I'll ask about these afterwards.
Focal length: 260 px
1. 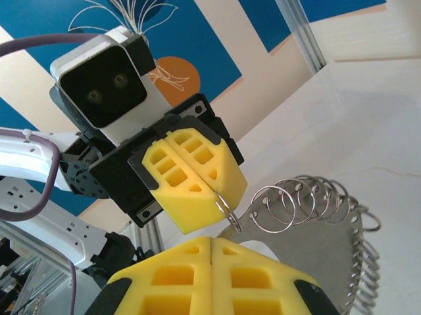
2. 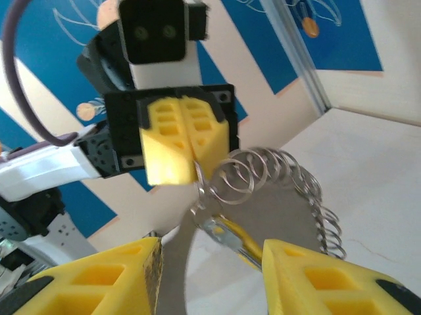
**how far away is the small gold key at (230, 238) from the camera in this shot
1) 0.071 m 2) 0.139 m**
2

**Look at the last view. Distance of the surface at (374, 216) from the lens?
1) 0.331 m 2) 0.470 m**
2

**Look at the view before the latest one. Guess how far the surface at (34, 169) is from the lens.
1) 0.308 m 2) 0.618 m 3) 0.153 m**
1

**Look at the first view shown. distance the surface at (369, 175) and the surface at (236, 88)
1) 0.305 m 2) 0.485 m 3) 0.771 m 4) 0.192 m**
2

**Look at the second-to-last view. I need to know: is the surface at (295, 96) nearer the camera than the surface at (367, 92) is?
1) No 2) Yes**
1

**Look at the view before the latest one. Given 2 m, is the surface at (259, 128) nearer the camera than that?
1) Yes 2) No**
1

